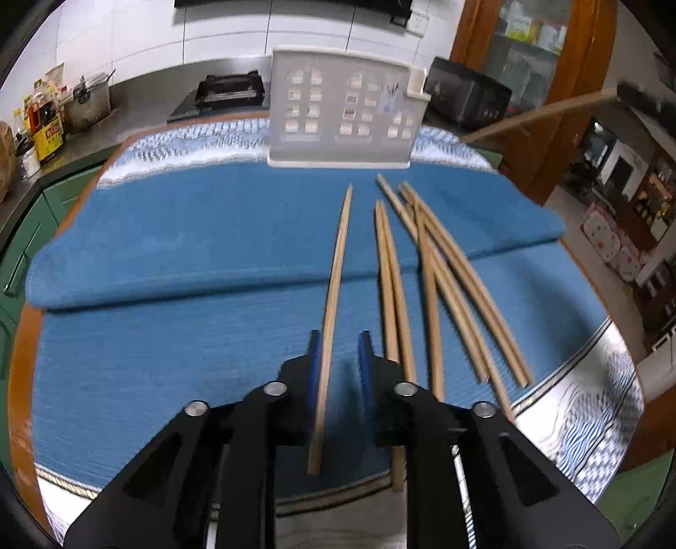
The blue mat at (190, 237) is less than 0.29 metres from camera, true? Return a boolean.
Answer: true
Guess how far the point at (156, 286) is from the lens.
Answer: 0.150 metres, roughly.
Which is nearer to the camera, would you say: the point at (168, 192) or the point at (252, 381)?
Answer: It looks like the point at (252, 381) is nearer.
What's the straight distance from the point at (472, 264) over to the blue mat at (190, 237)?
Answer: I'd say 0.259 metres.
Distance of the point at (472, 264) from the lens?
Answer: About 0.234 metres from the camera.
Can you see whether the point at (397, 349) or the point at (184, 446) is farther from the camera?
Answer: The point at (397, 349) is the more distant one.
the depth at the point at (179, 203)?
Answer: Around 0.218 metres.
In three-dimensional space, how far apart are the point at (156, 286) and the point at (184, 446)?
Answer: Looks like 0.143 metres.
